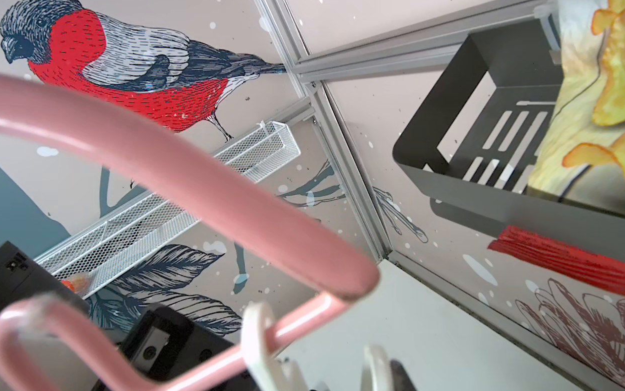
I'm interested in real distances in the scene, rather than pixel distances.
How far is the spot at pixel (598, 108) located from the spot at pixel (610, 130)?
approximately 1.7 centimetres

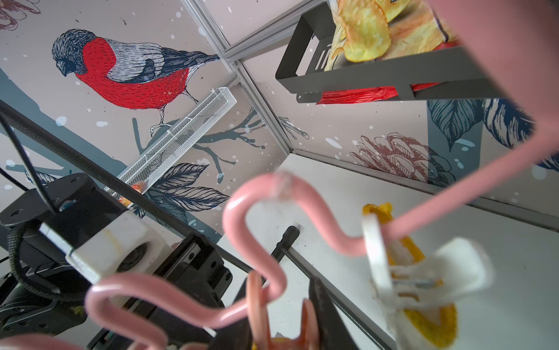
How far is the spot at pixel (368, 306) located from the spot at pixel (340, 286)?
approximately 6.5 centimetres

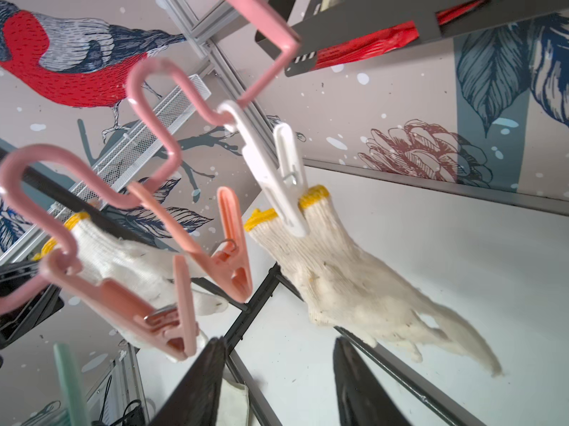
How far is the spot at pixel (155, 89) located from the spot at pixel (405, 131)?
approximately 60.5 centimetres

